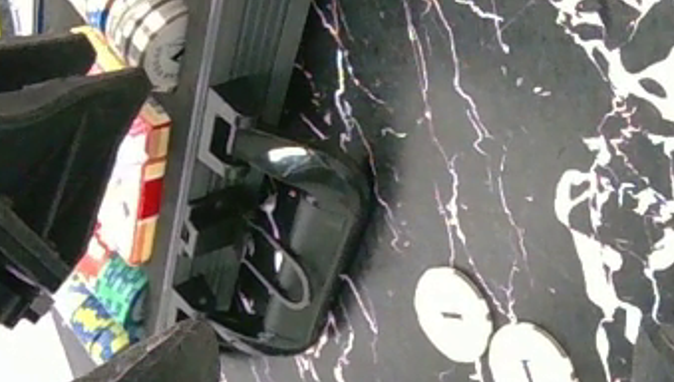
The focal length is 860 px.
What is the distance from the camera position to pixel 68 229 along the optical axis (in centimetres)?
30.4

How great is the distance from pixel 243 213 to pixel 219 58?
8.8cm

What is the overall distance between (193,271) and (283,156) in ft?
0.335

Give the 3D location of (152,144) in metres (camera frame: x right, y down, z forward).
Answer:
(-0.074, -0.019, 0.370)

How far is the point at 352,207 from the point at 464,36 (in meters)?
0.090

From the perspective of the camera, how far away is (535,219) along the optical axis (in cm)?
29.2

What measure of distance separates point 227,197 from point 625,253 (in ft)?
0.602

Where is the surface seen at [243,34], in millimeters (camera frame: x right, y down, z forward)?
(-33, -57, 327)

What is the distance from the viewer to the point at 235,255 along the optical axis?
42.6cm

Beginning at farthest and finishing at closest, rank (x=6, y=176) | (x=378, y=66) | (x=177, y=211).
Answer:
(x=177, y=211) > (x=378, y=66) > (x=6, y=176)

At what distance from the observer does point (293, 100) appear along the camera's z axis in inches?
15.13

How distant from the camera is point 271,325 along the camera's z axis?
0.411 m

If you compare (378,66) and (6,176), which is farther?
(378,66)

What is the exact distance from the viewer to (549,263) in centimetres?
29.3

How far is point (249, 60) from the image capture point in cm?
33.9

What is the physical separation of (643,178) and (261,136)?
0.494ft

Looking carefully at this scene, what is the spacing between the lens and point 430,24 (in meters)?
0.306

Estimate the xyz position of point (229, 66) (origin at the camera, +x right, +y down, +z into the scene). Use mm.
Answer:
(-38, -46, 334)

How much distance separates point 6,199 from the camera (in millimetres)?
279

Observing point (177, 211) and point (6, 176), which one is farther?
point (177, 211)

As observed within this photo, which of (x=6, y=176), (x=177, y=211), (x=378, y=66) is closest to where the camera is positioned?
(x=6, y=176)

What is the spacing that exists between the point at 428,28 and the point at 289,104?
9.7cm
